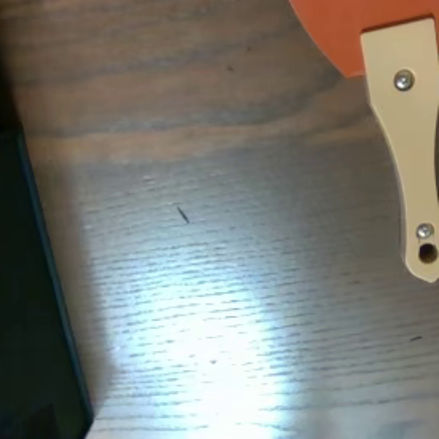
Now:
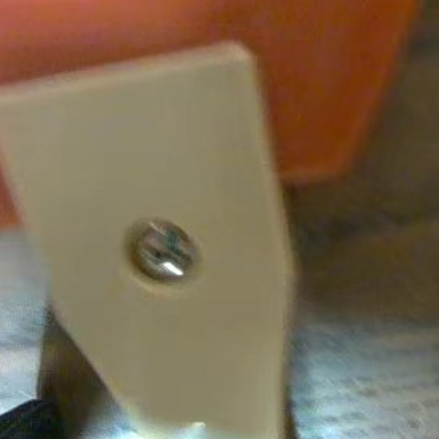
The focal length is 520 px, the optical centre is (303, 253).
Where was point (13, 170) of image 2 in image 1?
[365, 56]
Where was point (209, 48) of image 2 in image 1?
[423, 19]
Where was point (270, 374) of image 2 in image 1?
[433, 120]
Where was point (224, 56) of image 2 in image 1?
[427, 21]
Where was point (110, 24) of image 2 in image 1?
[396, 14]
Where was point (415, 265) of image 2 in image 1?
out of view
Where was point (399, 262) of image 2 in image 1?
out of view
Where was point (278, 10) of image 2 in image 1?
out of view
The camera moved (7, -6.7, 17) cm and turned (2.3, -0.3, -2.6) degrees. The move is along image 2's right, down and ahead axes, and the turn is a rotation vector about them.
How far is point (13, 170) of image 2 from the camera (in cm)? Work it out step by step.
Same point in image 1: (365, 56)
Lens distortion: small
Corrected for the turn = (365, 56) rotated by (-2.3, 0.3, 2.6) degrees = (375, 82)
Parallax in x = 375 - 13 = 362 px
Pixels from centre = 375 - 303 = 72 px
Depth = (focal length * move right - pixels from centre * move ahead) / parallax = (520 * 7 - 72 * 17) / 362 = (3640 - 1224) / 362 = 2416 / 362 = 6.7 cm
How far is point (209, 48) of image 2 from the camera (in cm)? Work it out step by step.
Same point in image 1: (423, 19)
Lens distortion: small
Corrected for the turn = (423, 19) rotated by (-2.3, 0.3, 2.6) degrees = (434, 49)
Parallax in x = 434 - 209 = 225 px
Pixels from centre = 434 - 303 = 131 px
Depth = (focal length * move right - pixels from centre * move ahead) / parallax = (520 * 7 - 131 * 17) / 225 = (3640 - 2227) / 225 = 1413 / 225 = 6.3 cm
